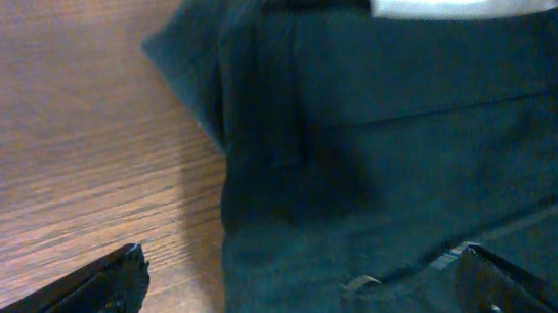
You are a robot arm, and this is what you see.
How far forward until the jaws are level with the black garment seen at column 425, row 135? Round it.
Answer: 0.09m forward.
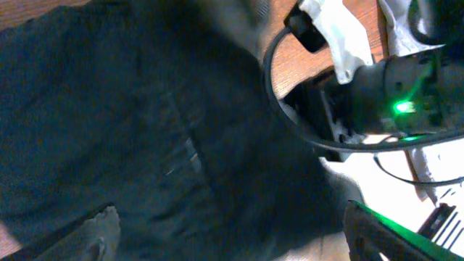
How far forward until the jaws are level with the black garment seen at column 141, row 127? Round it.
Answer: 0.14m forward.
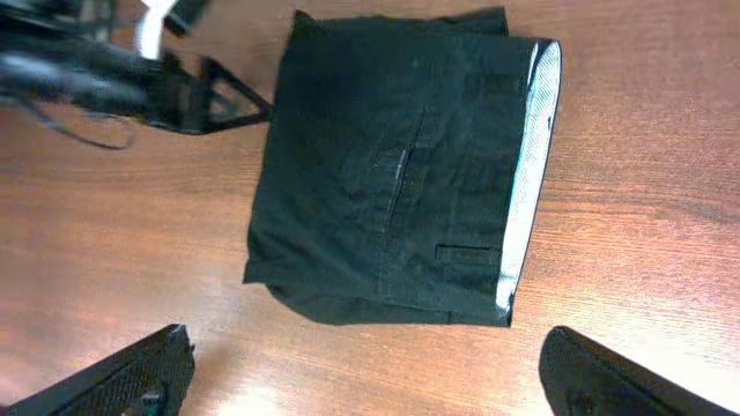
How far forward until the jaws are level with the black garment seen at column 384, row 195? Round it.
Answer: 0.28m forward.
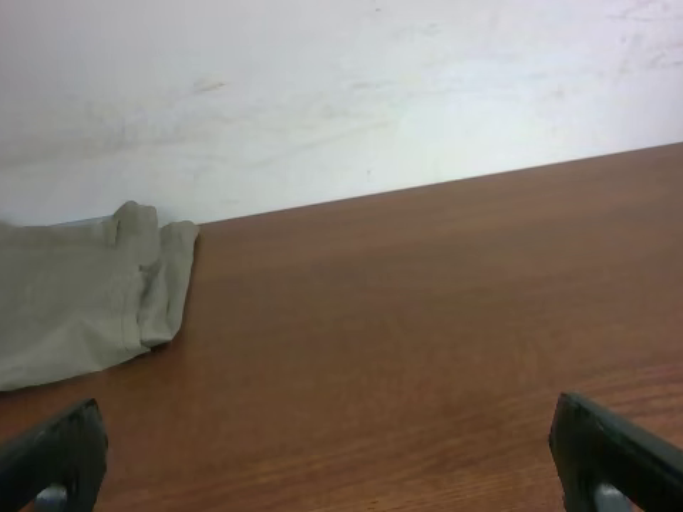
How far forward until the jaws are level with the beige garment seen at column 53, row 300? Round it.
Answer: 0.30m forward.
